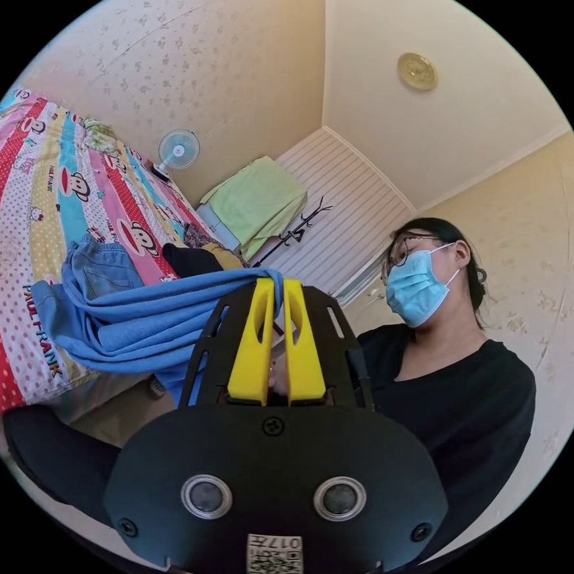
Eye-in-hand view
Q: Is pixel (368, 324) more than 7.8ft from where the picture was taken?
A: no
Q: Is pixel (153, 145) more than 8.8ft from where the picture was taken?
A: no
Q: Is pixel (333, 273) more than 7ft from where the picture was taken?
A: yes
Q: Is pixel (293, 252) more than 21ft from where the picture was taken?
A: no
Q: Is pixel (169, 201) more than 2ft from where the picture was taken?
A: yes
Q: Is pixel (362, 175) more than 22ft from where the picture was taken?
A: no
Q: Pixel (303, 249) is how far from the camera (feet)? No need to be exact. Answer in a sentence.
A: Measured from the camera, pixel (303, 249) is 9ft away.
